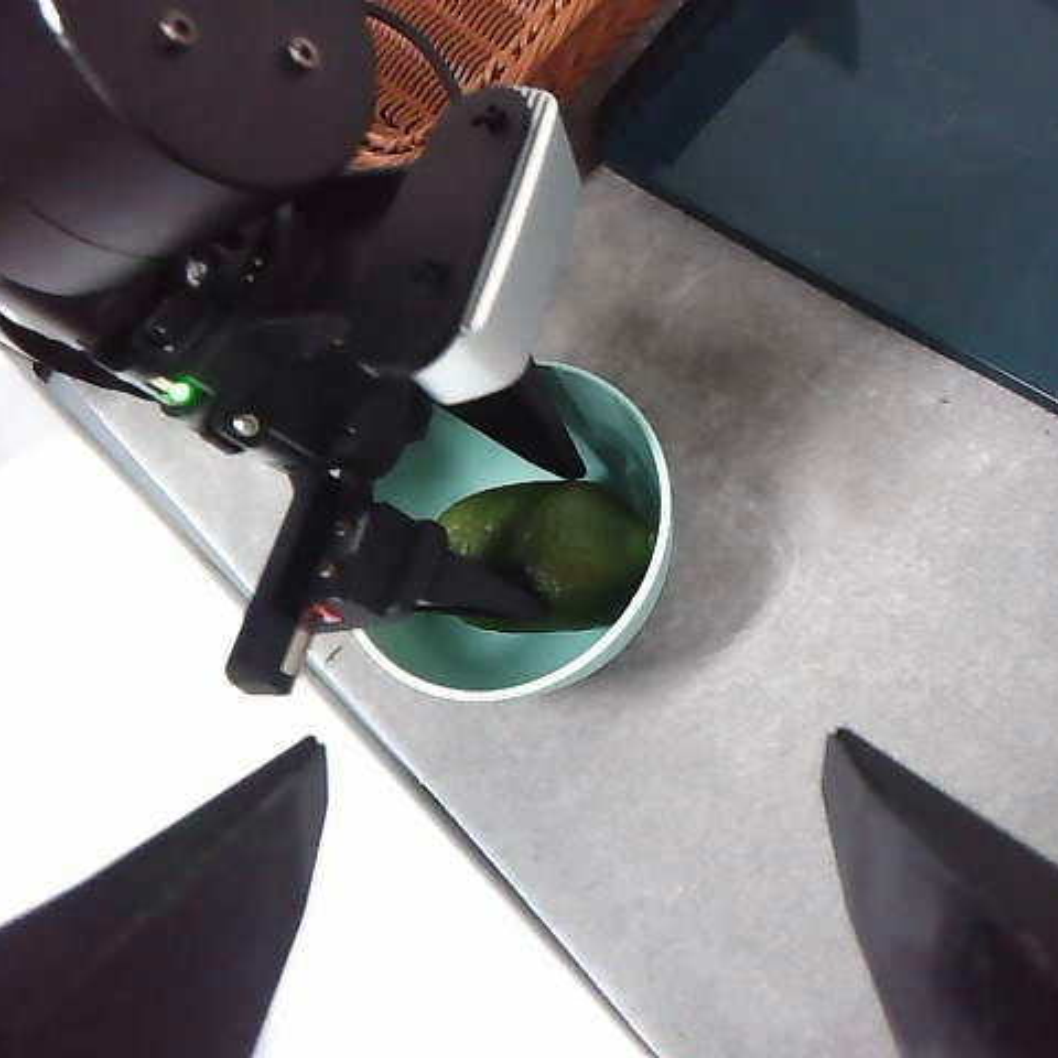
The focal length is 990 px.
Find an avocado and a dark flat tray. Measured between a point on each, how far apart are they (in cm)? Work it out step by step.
Avocado: at (545, 554), depth ≈ 32.1 cm
Dark flat tray: at (953, 199), depth ≈ 37.2 cm
Offset in the image plane ≈ 20.0 cm
Depth offset = 37.2 - 32.1 = 5.1 cm
Distance = √(offset in the image plane² + depth offset²) = √(20.0² + 5.1²) = 20.6 cm
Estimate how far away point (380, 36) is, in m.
0.499
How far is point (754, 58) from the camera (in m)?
0.425
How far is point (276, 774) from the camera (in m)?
0.109
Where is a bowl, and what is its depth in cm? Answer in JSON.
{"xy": [638, 452], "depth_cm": 33.4}
